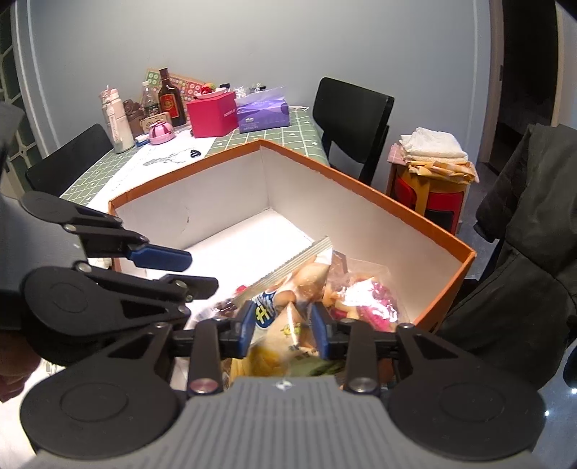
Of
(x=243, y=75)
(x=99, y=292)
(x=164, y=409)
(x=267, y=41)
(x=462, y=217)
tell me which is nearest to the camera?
(x=164, y=409)

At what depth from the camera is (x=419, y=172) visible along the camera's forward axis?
0.767 meters

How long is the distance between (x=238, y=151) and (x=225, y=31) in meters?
0.800

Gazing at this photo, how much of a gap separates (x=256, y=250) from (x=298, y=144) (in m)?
0.365

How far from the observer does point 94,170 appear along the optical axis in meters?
0.731

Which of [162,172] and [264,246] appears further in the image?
[162,172]

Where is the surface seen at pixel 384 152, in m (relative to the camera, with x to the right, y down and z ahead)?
(0.450, -0.415, 1.122)

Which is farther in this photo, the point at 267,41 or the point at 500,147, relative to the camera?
the point at 500,147

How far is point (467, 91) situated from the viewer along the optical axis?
34.05 inches

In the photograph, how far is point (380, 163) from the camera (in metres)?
1.176

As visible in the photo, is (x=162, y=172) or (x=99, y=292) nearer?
(x=99, y=292)

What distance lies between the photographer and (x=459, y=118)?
0.955 m

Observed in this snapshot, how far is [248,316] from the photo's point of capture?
109mm

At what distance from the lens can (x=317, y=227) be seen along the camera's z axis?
1.049ft

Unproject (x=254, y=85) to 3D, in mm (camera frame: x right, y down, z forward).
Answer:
(-119, -602, 903)

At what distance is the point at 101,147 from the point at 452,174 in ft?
4.210

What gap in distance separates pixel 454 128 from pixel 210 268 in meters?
1.237

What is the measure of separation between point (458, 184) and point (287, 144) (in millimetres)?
616

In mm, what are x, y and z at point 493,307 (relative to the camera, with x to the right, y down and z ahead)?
(364, 111, 359)

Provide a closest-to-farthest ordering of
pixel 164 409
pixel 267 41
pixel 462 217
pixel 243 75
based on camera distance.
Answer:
1. pixel 164 409
2. pixel 267 41
3. pixel 243 75
4. pixel 462 217

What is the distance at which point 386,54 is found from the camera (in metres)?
0.807

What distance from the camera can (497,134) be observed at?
85.16 inches

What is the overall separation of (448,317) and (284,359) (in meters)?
0.456
